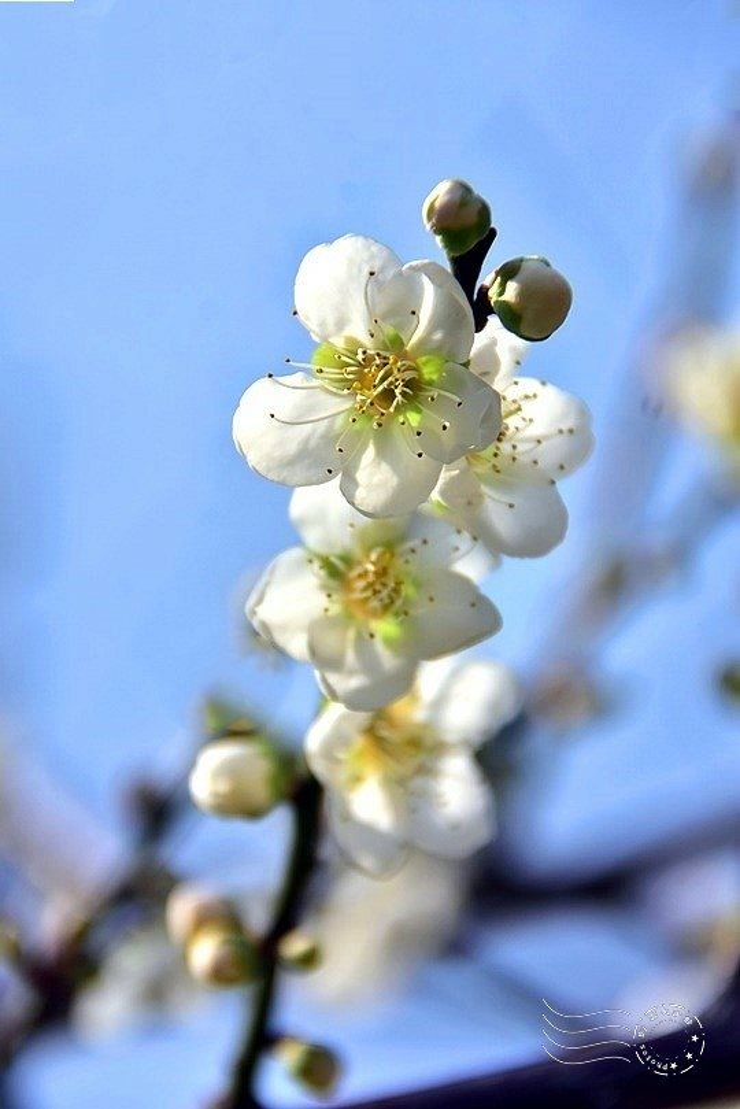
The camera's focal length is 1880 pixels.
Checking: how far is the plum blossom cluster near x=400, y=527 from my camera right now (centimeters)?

17.6 cm

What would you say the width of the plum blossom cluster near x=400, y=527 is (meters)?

0.029 m

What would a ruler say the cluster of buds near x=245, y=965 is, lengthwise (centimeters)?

2.5 cm

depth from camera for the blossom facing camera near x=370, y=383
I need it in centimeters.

17.0 cm

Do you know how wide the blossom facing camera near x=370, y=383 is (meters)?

0.021 m

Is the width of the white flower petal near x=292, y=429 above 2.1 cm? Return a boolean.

false

